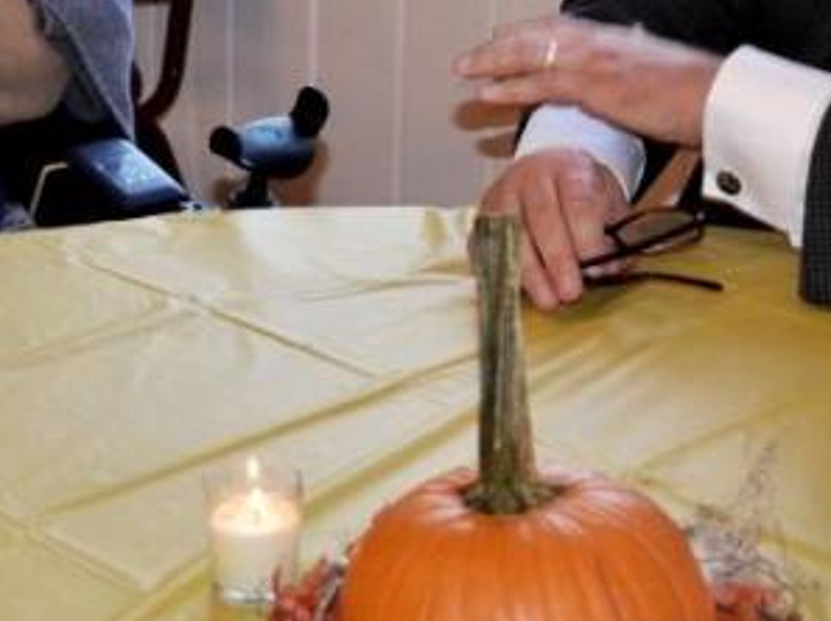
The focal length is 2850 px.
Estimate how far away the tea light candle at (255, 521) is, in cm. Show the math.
Endpoints: (255, 454), (254, 605)
True size ~ 8.3 cm
Size in the image = sqrt((255 - 254)**2 + (605 - 454)**2) = 151 px
Depth = focal length * true size / size in the image = 2850 * 8.3 / 151 = 156.7 cm
